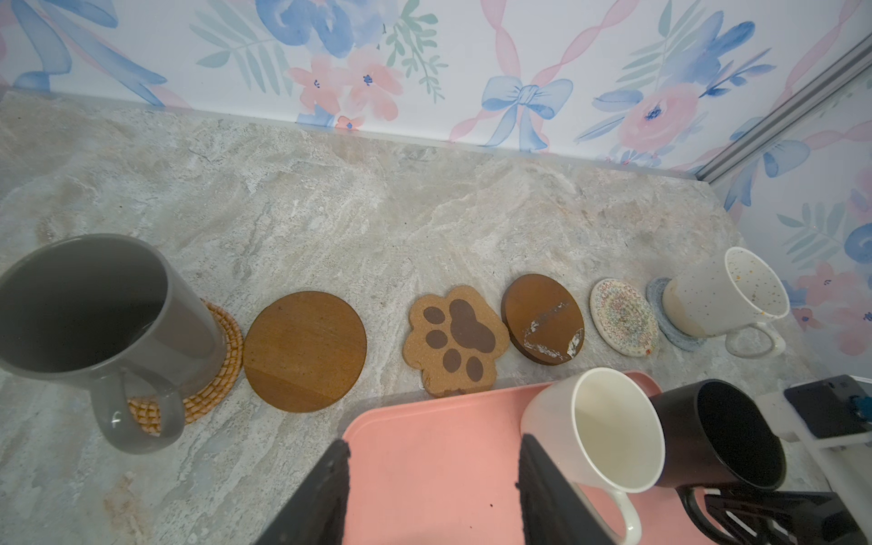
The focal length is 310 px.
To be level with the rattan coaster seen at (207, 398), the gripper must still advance 0.122 m.
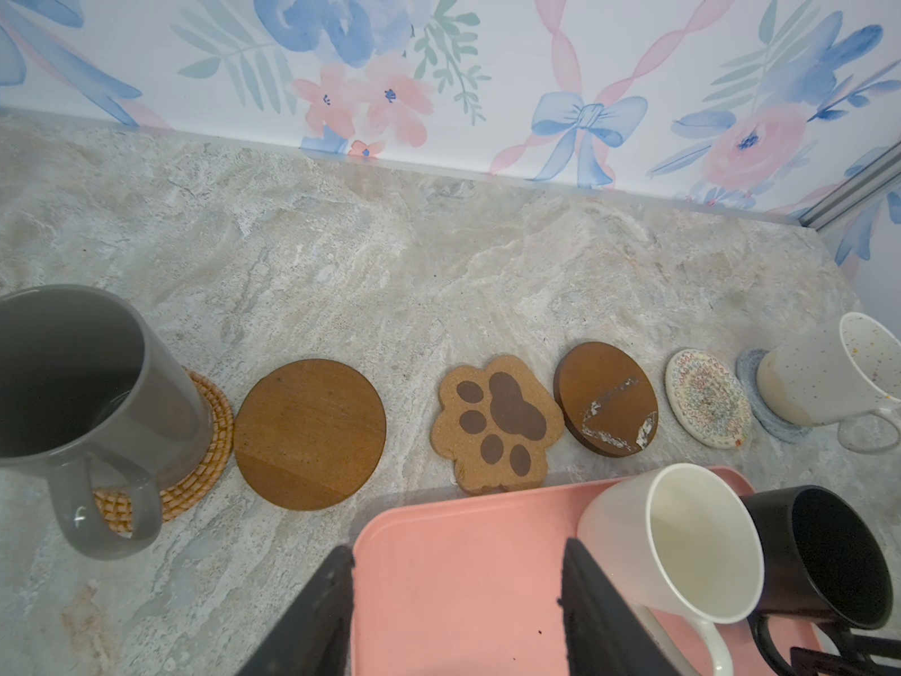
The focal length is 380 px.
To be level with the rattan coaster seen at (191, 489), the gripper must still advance 0.123 m.
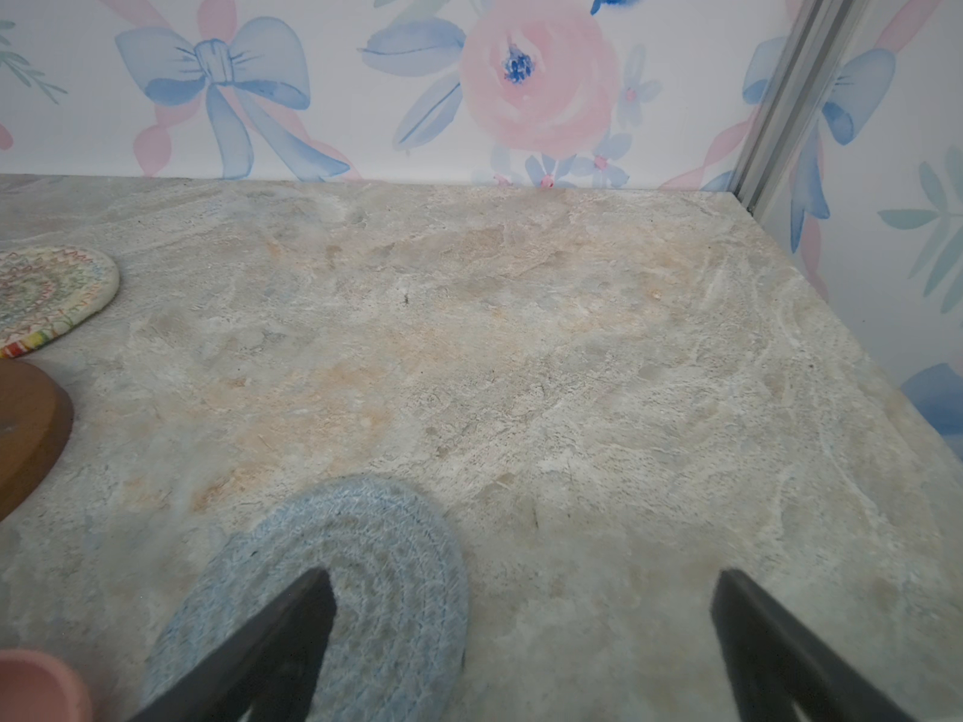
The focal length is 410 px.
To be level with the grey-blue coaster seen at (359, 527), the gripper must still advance 0.063 m.
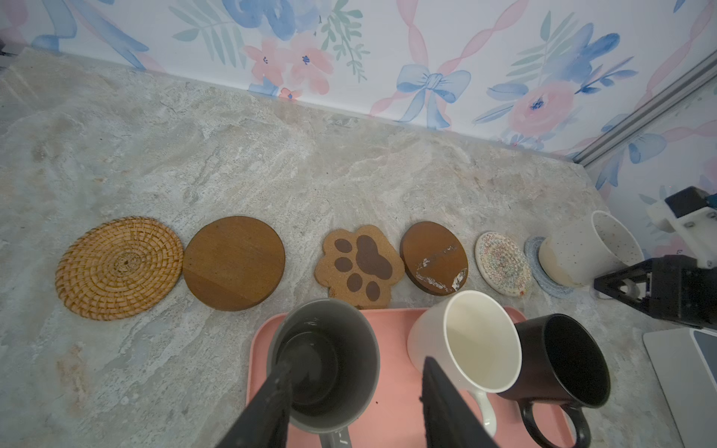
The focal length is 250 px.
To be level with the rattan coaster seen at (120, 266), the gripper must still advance 0.153 m.
